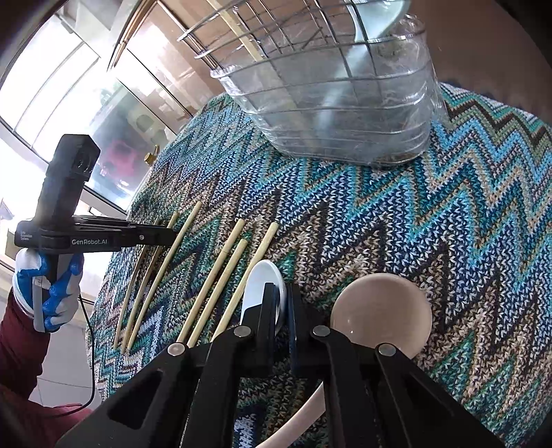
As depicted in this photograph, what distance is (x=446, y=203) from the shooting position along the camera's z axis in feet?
0.326

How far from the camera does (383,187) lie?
0.122m

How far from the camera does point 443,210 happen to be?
0.326 ft

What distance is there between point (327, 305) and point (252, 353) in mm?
56

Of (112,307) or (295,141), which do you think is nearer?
(295,141)

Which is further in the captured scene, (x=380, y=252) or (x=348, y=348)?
(x=380, y=252)

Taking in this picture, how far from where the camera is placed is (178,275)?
0.173 meters

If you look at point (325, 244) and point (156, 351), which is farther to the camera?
point (156, 351)

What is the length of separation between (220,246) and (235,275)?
3.0 centimetres

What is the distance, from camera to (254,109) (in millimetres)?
129

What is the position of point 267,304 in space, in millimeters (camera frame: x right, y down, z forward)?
(-6, 33, 96)

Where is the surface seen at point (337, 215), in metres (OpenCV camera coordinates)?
(0.035, -0.012, 0.130)

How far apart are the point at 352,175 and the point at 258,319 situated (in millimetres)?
108

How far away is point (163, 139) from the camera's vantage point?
0.921 m

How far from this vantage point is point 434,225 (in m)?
0.099

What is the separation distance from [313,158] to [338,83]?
76 mm

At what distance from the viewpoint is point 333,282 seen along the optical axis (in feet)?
0.379
